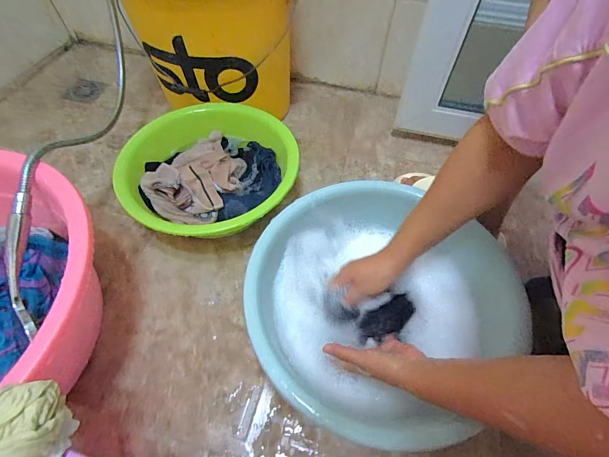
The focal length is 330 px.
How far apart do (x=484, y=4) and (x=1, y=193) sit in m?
0.845

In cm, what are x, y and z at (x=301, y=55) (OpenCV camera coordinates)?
(-0.8, -44.0, 85.1)

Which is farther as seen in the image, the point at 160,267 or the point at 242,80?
the point at 242,80

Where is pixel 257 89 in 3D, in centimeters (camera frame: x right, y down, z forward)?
(-9.9, -29.7, 71.3)

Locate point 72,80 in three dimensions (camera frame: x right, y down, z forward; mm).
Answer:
(-619, -393, 890)

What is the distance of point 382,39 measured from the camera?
0.798 m

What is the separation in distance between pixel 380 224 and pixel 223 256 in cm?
29.7

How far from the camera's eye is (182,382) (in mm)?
505

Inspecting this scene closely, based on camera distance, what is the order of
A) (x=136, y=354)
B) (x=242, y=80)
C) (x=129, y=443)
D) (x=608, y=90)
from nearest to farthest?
1. (x=608, y=90)
2. (x=129, y=443)
3. (x=136, y=354)
4. (x=242, y=80)

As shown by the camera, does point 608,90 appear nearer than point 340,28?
Yes

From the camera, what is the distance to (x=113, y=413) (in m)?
0.480

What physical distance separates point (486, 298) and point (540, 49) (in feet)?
1.221

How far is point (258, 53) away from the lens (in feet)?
2.130

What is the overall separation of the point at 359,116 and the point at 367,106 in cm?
5.2

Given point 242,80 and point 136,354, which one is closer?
point 136,354

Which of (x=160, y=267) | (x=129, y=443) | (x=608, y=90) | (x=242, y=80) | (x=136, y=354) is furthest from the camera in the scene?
(x=242, y=80)

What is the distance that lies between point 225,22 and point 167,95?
0.976 ft

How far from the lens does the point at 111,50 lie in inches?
37.94

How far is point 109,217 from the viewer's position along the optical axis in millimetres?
666

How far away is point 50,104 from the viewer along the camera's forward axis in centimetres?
84.7

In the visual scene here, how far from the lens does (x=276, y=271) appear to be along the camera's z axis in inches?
20.77

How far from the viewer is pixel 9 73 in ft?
2.836

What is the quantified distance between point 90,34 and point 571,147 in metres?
1.161
